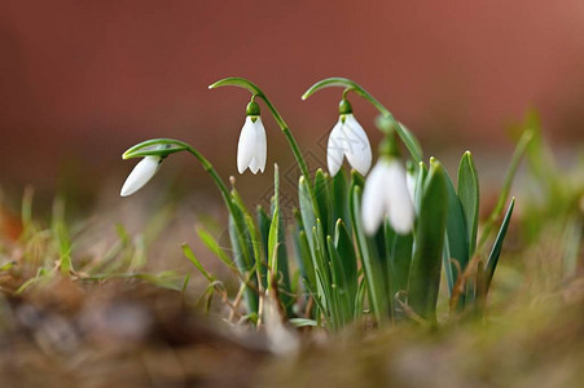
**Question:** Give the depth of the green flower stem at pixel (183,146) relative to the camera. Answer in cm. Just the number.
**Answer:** 37.8

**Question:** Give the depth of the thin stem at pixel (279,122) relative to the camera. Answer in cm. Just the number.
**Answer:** 37.3

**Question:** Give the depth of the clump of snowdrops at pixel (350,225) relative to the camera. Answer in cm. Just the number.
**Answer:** 39.6

